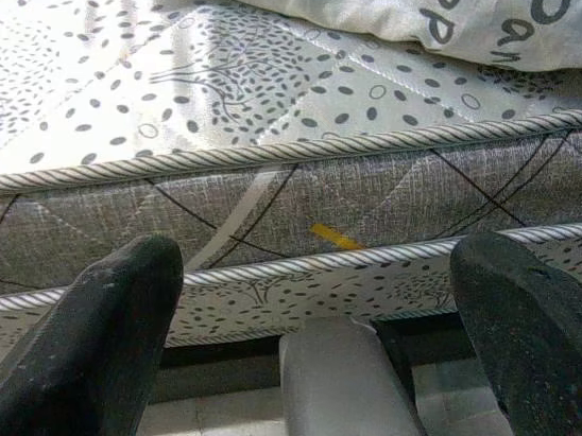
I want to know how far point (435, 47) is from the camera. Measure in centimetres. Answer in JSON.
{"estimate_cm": 22.6}

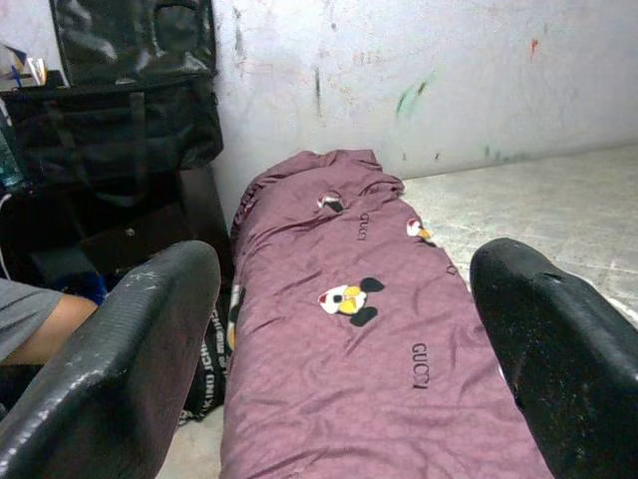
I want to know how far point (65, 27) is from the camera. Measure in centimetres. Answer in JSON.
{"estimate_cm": 106.4}

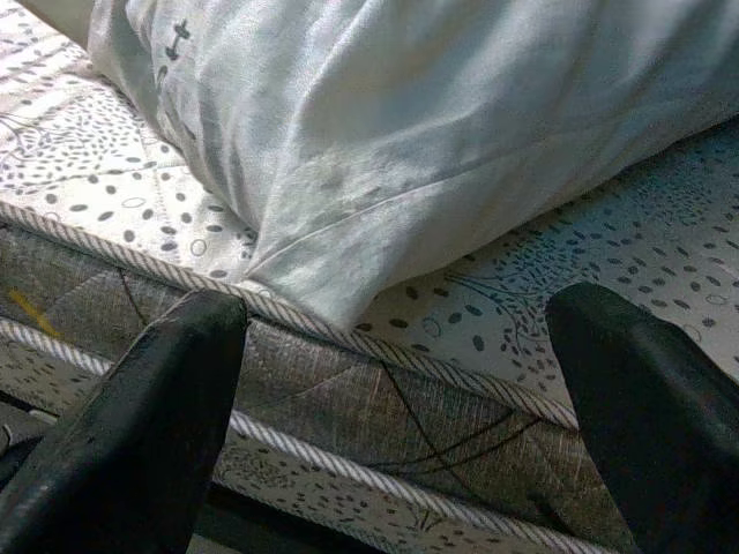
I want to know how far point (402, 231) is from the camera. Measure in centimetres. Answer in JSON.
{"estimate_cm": 11.3}

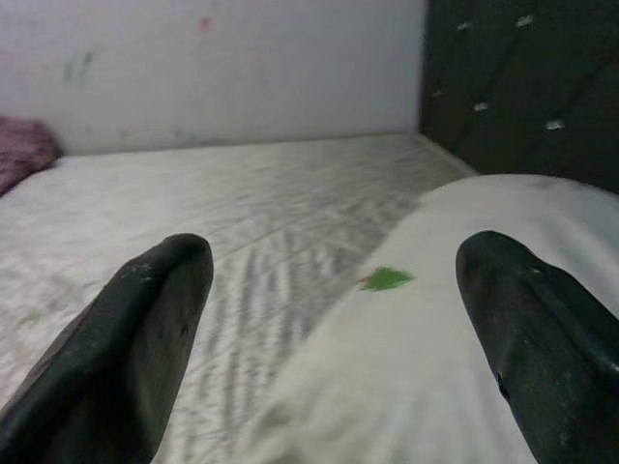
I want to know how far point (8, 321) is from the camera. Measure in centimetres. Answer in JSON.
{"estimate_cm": 54.3}

